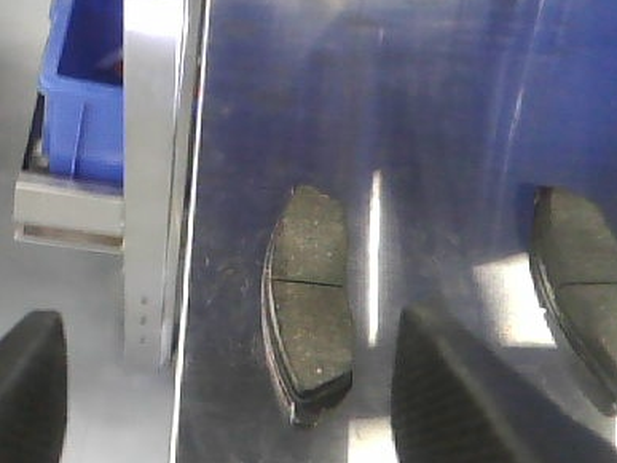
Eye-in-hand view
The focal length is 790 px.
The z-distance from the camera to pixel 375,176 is 387 mm.
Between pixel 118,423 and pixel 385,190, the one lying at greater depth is pixel 118,423.
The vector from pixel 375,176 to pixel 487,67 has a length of 117 mm.
